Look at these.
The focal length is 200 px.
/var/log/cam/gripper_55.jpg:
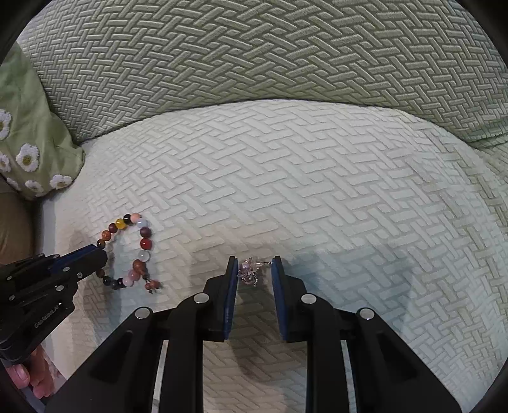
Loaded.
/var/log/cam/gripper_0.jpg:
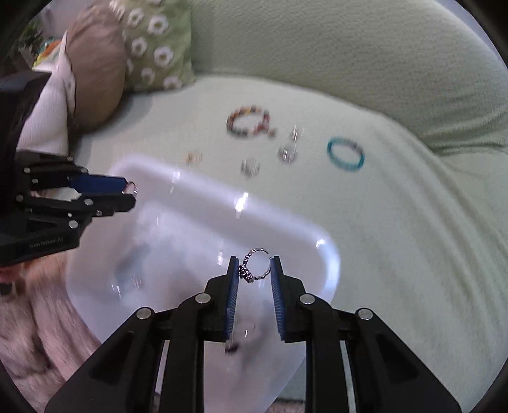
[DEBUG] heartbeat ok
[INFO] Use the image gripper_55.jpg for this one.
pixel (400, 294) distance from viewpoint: 0.099 metres
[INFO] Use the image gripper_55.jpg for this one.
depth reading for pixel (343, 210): 0.123 metres
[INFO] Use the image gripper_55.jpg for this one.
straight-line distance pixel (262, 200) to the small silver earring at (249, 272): 0.049 metres
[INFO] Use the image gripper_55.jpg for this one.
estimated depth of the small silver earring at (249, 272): 0.118 metres
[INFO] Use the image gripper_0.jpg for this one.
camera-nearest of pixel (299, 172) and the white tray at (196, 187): The white tray at (196, 187)
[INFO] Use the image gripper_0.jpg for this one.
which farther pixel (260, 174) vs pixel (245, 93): Pixel (245, 93)
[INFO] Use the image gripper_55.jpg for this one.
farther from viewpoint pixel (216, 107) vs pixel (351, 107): Pixel (216, 107)
